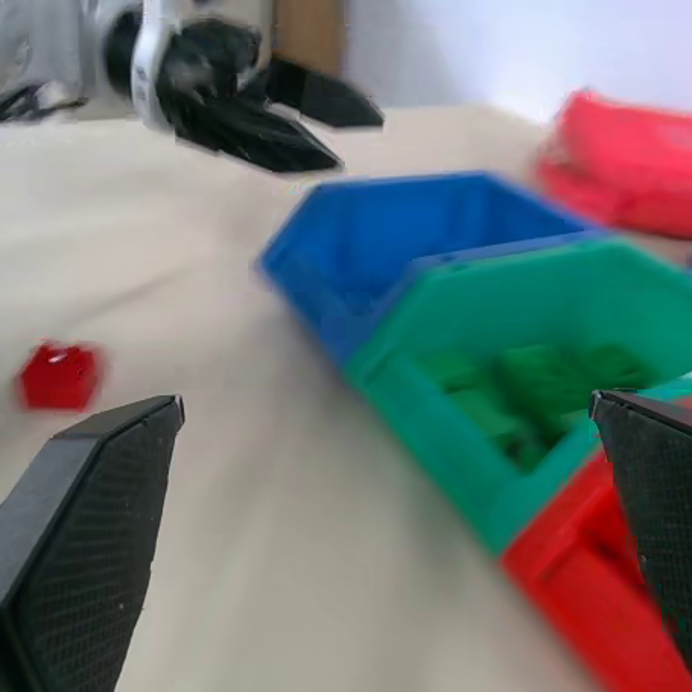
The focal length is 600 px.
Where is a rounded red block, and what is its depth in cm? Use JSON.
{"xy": [60, 379], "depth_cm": 28.0}
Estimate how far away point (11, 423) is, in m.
0.280
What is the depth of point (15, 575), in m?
0.055
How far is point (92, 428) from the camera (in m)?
0.077
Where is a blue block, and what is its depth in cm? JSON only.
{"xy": [350, 251], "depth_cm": 38.3}
